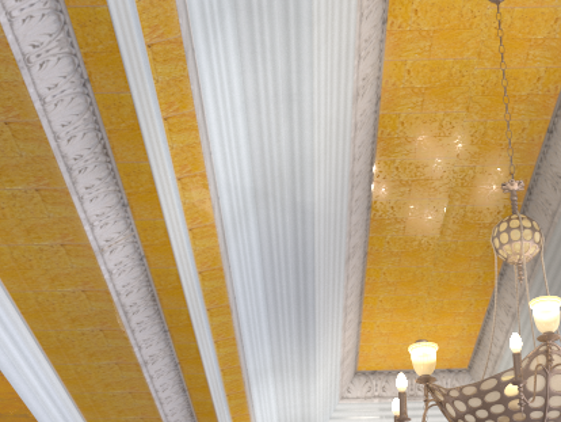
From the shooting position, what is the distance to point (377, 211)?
6.93 m

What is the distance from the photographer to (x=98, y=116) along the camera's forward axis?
4.14m

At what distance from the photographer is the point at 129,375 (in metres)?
6.08

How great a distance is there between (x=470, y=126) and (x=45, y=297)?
2387 mm

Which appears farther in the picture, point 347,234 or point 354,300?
point 354,300

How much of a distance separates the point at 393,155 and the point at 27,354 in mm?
2577

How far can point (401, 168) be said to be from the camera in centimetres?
652

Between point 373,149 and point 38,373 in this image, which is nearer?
point 38,373

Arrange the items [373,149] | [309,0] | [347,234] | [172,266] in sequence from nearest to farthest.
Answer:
[309,0], [172,266], [373,149], [347,234]

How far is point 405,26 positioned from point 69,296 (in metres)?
1.93

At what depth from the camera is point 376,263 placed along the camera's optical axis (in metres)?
7.55

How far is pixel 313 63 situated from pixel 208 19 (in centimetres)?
60

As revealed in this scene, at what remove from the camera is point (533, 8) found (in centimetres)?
535

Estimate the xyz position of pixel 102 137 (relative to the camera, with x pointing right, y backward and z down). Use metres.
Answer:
(-0.63, -4.26, -0.25)

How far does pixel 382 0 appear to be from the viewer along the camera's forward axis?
5236 mm

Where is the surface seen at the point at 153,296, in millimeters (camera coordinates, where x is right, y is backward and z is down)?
(-589, -5430, 401)

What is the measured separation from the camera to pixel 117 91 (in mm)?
4028

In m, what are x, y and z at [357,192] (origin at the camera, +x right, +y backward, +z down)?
(0.42, -6.45, -0.09)

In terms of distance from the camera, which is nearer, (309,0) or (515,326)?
(309,0)

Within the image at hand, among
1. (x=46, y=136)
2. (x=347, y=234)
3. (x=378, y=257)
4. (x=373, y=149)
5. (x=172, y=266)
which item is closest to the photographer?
(x=46, y=136)

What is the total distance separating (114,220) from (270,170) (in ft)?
3.42

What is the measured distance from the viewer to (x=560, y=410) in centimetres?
409

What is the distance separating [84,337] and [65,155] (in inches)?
63.9
